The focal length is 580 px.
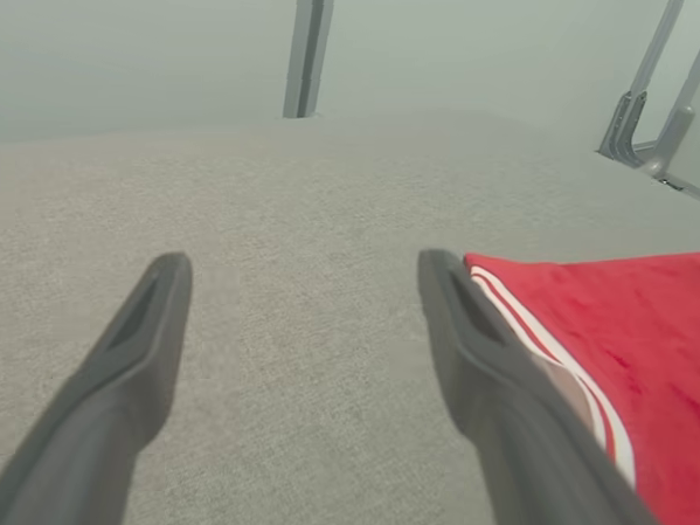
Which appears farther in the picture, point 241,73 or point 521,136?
point 241,73

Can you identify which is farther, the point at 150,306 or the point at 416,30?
the point at 416,30

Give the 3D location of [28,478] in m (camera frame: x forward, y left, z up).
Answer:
(0.062, 0.034, -0.023)

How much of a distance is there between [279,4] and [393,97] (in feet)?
0.95

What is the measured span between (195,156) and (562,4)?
941 millimetres

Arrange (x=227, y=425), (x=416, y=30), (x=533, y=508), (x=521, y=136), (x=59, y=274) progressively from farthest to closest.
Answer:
(x=416, y=30) > (x=521, y=136) > (x=59, y=274) > (x=227, y=425) > (x=533, y=508)

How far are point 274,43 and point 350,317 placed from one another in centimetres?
62.0

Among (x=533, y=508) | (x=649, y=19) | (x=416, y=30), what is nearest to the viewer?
(x=533, y=508)

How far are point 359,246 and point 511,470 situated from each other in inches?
10.81

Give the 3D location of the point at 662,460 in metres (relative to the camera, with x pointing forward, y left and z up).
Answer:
(0.257, -0.128, -0.081)

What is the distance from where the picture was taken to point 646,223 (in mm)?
475

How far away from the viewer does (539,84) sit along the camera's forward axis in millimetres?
1172

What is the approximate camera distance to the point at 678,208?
52.5 centimetres

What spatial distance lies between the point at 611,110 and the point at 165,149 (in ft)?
4.04

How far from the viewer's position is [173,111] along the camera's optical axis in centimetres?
76.2

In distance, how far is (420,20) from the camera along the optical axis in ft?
3.04

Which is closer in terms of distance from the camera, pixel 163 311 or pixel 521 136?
pixel 163 311

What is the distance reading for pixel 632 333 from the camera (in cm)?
29.8

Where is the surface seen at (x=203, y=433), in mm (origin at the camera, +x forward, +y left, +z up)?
(224, 55, -64)

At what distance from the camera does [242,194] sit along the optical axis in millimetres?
368

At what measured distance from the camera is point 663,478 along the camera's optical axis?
0.825 feet

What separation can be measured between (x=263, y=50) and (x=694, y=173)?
3.263 feet

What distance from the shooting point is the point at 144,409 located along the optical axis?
3.07 inches
